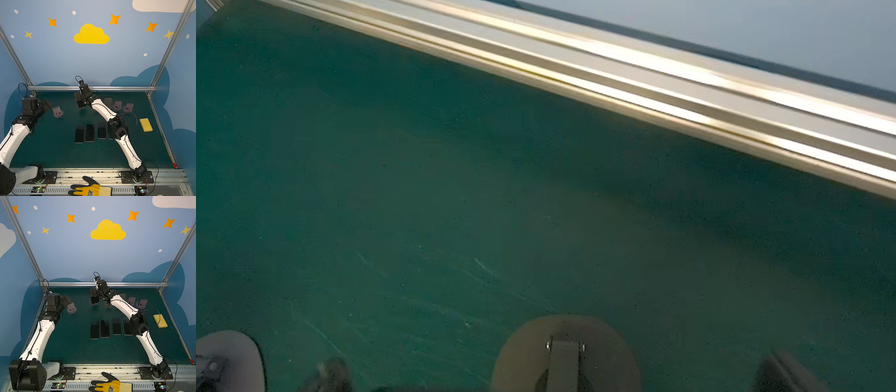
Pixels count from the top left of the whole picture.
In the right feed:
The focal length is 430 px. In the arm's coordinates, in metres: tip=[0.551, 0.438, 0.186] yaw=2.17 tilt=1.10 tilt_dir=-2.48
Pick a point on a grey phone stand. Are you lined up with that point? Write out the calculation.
Grey phone stand: at (562, 360)
Going straight down, the gripper lands at: (540, 380)
Offset right in the picture ≈ -0.005 m (measured parallel to the ground, though from here the point appears right of the landing spot)
Offset up in the picture ≈ 0.030 m
Picture right, in the arm's axes = (cos(yaw), sin(yaw)) = (cos(2.17), sin(2.17)) = (-0.564, 0.826)
Picture up, in the arm's axes = (-sin(yaw), cos(yaw)) = (-0.826, -0.564)
Move = offset right · picture right + offset up · picture up = -0.005 · (-0.564, 0.826) + 0.030 · (-0.826, -0.564) = (-0.022, -0.021) m
Target = tip + move = (0.551, 0.438) + (-0.022, -0.021) = (0.529, 0.417) m
Distance to move = √((-0.022)² + (-0.021)²) = 0.030 m
Lined up (within 0.02 m)? 0.030 ≥ 0.02, so no
